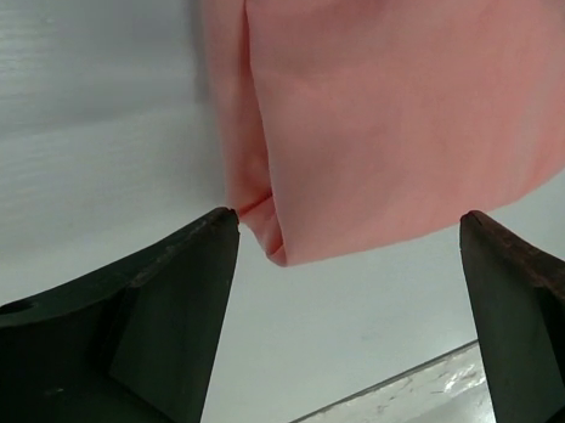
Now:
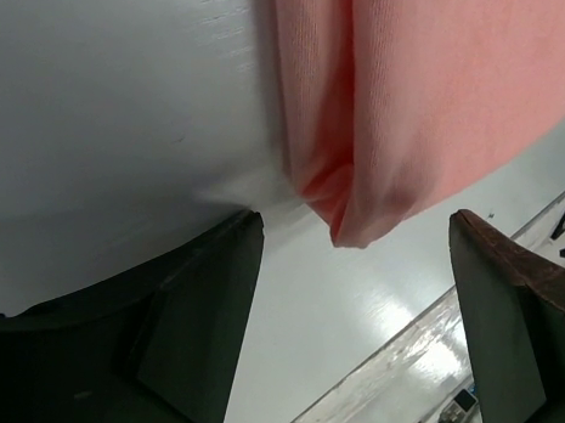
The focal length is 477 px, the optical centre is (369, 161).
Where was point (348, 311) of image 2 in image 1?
[323, 342]
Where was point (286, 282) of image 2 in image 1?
[257, 302]
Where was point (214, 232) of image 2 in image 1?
on the gripper
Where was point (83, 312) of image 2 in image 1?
on the gripper
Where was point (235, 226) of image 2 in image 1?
on the gripper
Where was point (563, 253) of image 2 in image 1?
out of view
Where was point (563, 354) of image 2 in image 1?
on the gripper
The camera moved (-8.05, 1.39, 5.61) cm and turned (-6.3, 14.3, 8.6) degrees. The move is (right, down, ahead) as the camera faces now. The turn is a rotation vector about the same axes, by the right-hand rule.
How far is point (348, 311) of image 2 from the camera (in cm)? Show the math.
Match in image 1: (323, 342)
Lens distortion: small
Without the rotation = (323, 342) rotated by (6.3, -14.3, -8.6) degrees = (226, 305)
Parallax in x = 226 − 348 = -122 px
Pixels from centre = 226 − 369 = -143 px
Depth = (focal length × move right − pixels from centre × move ahead) ÷ parallax = (477 × (-8.05) − (-143) × 5.61) ÷ (-122) = (-3839.85 − (-802.23)) ÷ (-122) = -3037.62 ÷ (-122) = 24.9 cm
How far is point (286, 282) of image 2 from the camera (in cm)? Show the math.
Match in image 1: (257, 302)
Lens distortion: small
Without the rotation = (257, 302) rotated by (6.3, -14.3, -8.6) degrees = (147, 282)
Parallax in x = 147 − 286 = -139 px
Pixels from centre = 147 − 369 = -222 px
Depth = (focal length × move right − pixels from centre × move ahead) ÷ parallax = (477 × (-8.05) − (-222) × 5.61) ÷ (-139) = (-3839.85 − (-1245.42)) ÷ (-139) = -2594.43 ÷ (-139) = 18.7 cm
